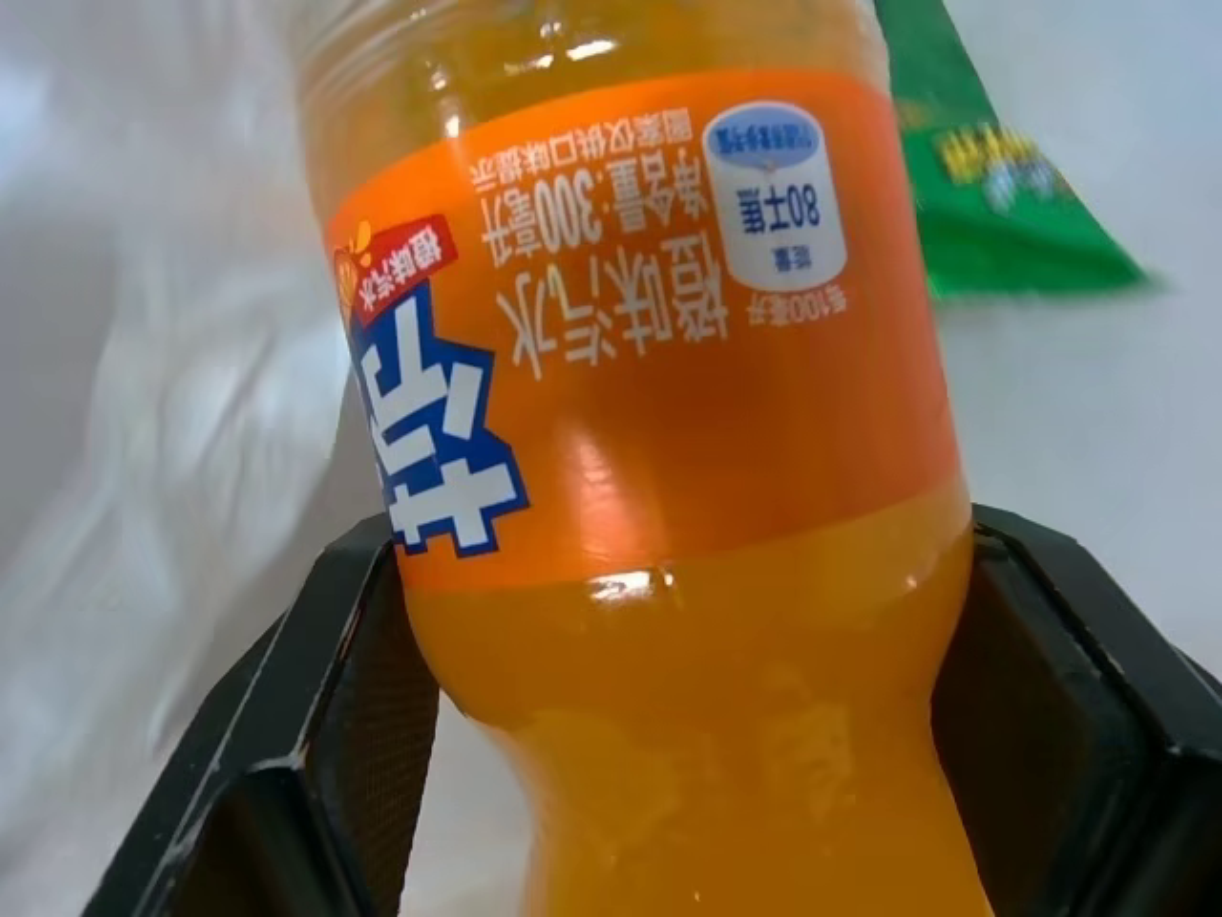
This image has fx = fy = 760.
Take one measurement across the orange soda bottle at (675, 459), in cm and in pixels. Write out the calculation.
True span ≈ 5.4 cm
Endpoints: (390, 513), (950, 408)
Span in the image = sqrt((950 - 390)^2 + (513 - 408)^2) = 570 px
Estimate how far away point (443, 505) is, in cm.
6.6
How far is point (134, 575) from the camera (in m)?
0.140
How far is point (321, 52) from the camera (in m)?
0.069
